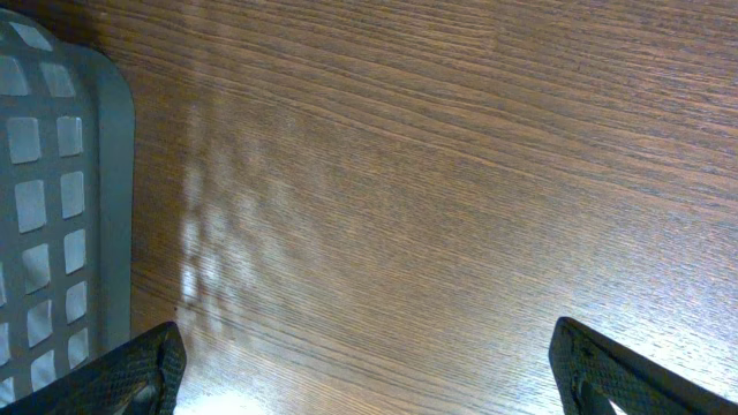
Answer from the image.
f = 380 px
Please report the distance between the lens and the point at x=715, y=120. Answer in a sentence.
In this image, the depth of the point at x=715, y=120 is roughly 6.2 in.
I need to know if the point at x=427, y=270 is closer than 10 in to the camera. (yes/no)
yes
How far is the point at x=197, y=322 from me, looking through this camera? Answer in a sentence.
The range from the camera to the point at x=197, y=322 is 10.9 in.
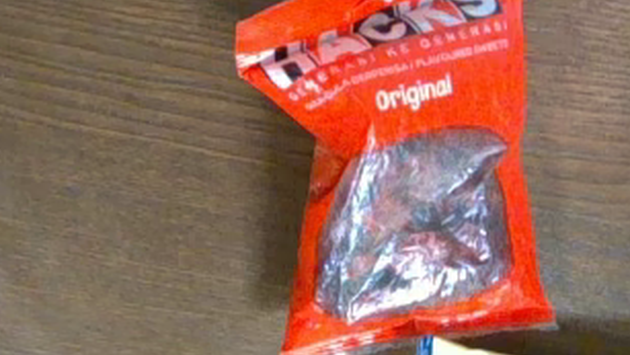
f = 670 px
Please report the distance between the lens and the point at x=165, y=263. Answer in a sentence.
In this image, the depth of the point at x=165, y=263 is roughly 11.2 in.
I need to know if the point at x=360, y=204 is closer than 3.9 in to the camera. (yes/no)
no
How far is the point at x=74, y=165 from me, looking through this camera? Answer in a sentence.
The range from the camera to the point at x=74, y=165 is 10.9 in.
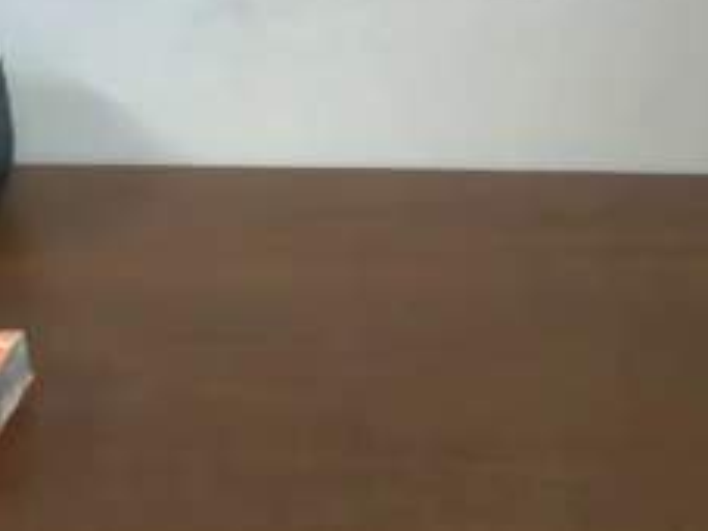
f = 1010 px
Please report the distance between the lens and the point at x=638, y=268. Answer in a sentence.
In this image, the depth of the point at x=638, y=268 is roughly 20.5 in.
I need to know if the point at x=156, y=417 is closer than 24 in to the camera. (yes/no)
yes
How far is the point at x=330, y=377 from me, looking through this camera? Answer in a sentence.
The range from the camera to the point at x=330, y=377 is 17.1 in.
